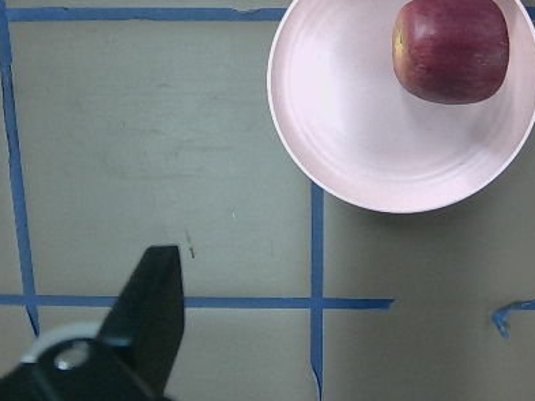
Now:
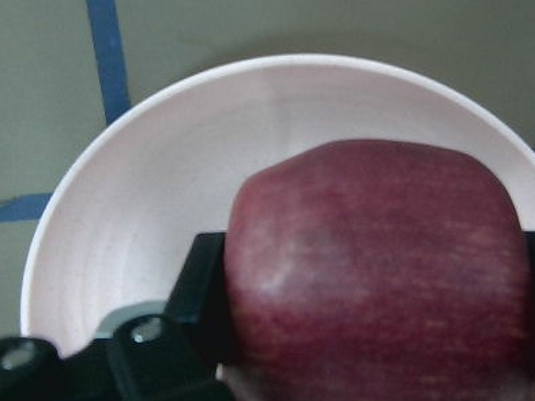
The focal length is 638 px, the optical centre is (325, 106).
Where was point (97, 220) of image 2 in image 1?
[306, 18]
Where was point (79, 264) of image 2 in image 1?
[294, 40]
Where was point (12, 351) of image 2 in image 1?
on the gripper
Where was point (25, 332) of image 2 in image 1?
[269, 66]
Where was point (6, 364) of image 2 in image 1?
on the gripper
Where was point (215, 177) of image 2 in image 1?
[363, 5]
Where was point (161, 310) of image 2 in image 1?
on the gripper
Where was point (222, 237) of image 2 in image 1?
on the gripper
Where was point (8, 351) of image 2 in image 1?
on the gripper
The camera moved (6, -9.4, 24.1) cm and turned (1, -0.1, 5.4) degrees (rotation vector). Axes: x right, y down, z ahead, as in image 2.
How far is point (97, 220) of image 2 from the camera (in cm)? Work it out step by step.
In image 1: (306, 18)
Lens distortion: small
Without the rotation = (306, 18) rotated by (-1, 0.1, -5.4) degrees = (299, 31)
Shift in x = 299 − 97 = 202 px
Pixels from centre = 299 − 325 = -26 px
Depth = (focal length × move right − pixels from centre × move ahead) ÷ shift = (638 × 6 − (-26) × 24.1) ÷ 202 = (3828 − (-626.6)) ÷ 202 = 4454.6 ÷ 202 = 22.1 cm
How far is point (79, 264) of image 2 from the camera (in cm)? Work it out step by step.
In image 1: (294, 40)
Lens distortion: small
Without the rotation = (294, 40) rotated by (-1, 0.1, -5.4) degrees = (290, 54)
Shift in x = 290 − 79 = 211 px
Pixels from centre = 290 − 325 = -35 px
Depth = (focal length × move right − pixels from centre × move ahead) ÷ shift = (638 × 6 − (-35) × 24.1) ÷ 211 = (3828 − (-843.5)) ÷ 211 = 4671.5 ÷ 211 = 22.1 cm
